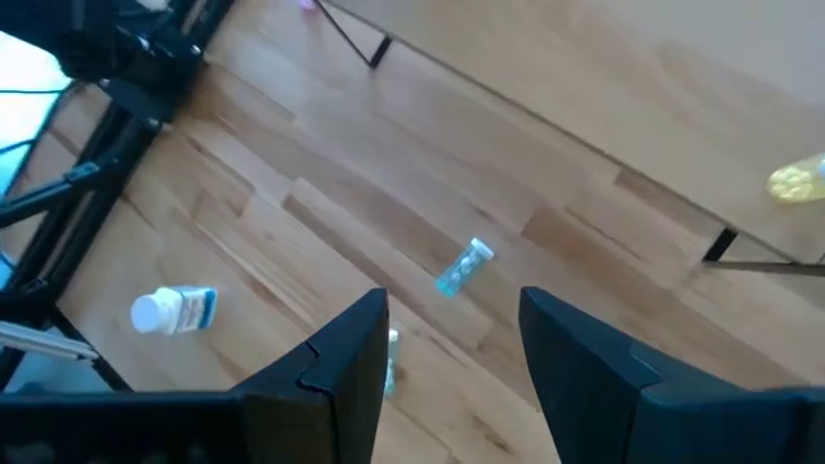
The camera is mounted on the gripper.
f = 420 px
The white bottle at pixel (174,309) less wide than 8 centimetres? yep
Which is closer to where the photo was taken from, the yellow bottle at pixel (798,178) or the green bottle at pixel (463,270)? Should be the yellow bottle.
